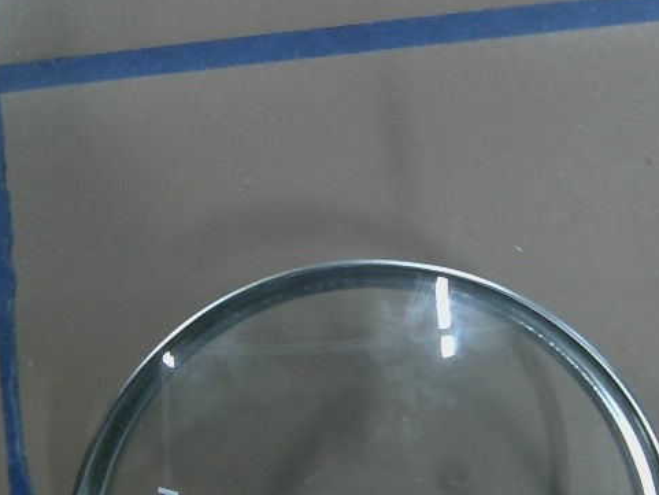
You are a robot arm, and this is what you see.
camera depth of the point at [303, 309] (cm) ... 21
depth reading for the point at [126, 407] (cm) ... 20
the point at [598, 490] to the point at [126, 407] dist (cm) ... 16
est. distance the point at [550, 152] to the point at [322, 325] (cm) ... 10
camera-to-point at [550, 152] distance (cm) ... 22
